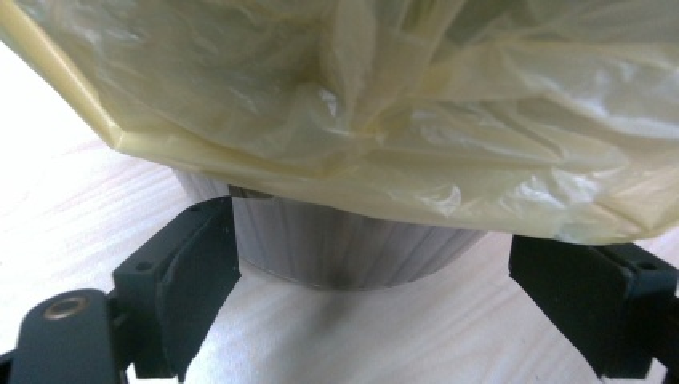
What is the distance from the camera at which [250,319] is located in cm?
14.2

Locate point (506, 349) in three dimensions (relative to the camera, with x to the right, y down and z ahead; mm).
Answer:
(71, 67, 146)

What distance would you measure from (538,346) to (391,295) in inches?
2.61

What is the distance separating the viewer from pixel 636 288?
0.062m

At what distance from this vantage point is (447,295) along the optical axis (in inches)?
6.18

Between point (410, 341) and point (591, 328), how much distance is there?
0.273ft

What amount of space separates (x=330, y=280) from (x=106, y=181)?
125 mm

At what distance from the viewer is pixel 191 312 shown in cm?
7.3

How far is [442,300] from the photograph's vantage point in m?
0.155

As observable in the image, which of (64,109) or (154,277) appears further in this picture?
(64,109)

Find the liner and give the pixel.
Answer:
(401, 120)

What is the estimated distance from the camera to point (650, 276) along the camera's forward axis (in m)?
0.062

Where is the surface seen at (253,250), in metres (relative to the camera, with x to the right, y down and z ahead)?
(-0.032, 0.021, 0.128)

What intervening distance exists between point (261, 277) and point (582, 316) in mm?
117

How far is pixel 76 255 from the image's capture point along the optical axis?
0.149 meters

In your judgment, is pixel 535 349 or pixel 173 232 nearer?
pixel 173 232

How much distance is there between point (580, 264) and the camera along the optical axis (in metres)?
0.073
